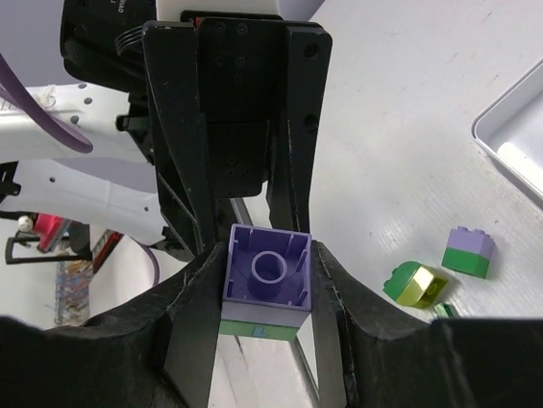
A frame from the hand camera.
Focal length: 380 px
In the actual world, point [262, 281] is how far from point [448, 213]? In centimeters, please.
33.3cm
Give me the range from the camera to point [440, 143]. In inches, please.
17.0in
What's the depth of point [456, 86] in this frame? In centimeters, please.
43.7cm
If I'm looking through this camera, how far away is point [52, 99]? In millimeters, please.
314mm
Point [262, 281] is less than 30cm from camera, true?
yes
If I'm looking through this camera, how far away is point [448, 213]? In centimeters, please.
40.4cm
